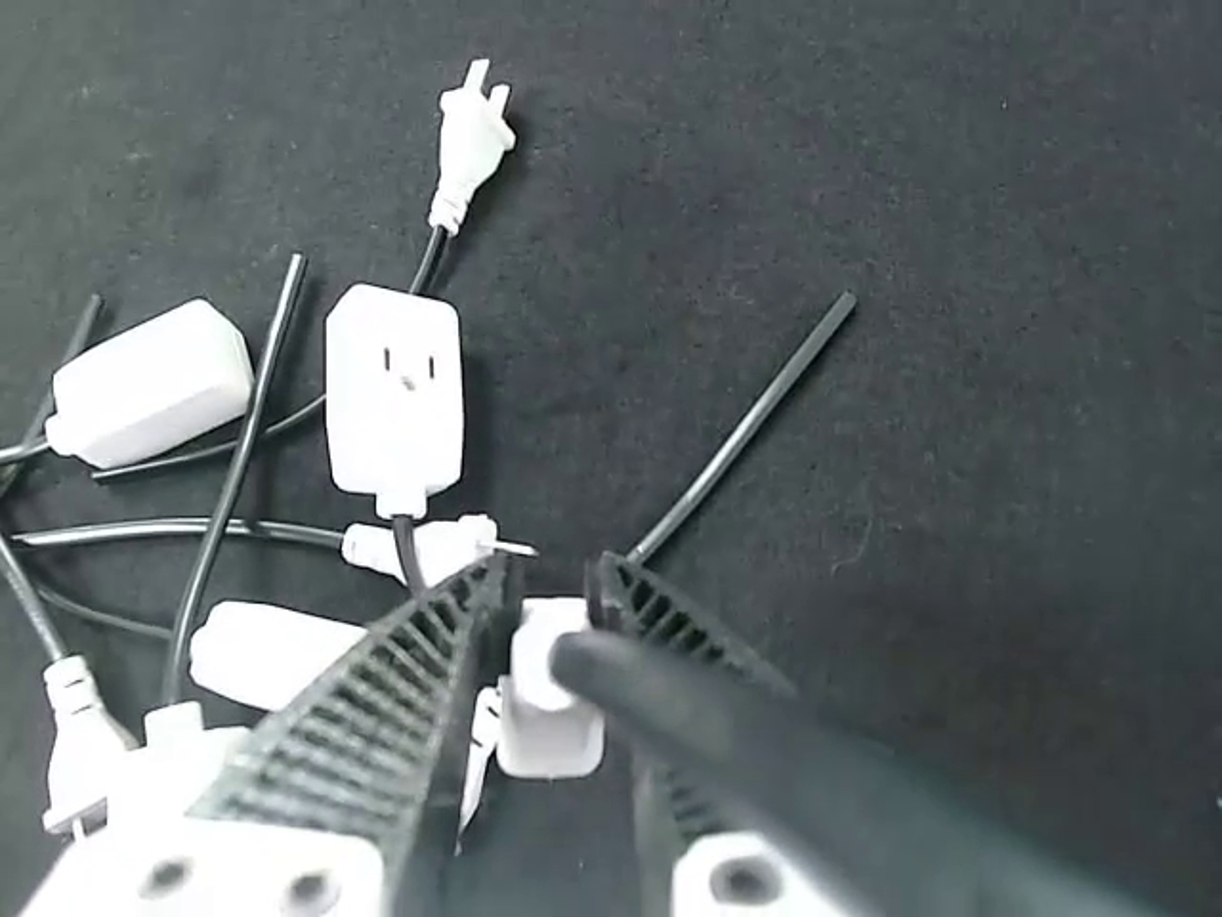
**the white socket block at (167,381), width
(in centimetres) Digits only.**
3.3

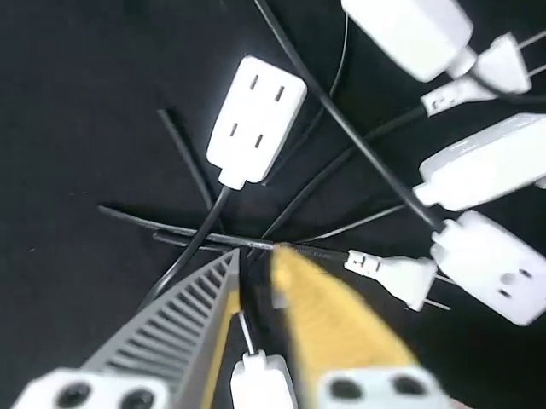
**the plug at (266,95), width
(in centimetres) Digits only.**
2.9

